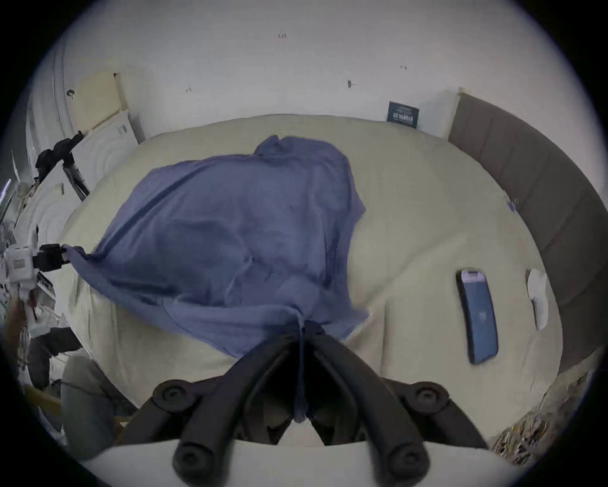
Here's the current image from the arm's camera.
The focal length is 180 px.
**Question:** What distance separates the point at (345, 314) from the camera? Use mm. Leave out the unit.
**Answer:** 192

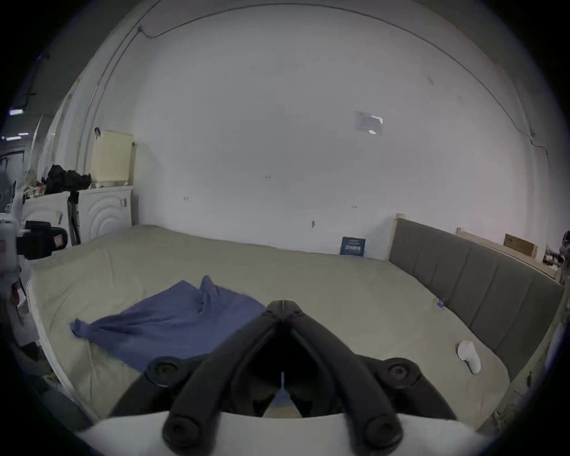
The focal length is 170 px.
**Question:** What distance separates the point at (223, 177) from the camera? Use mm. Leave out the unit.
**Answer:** 1122

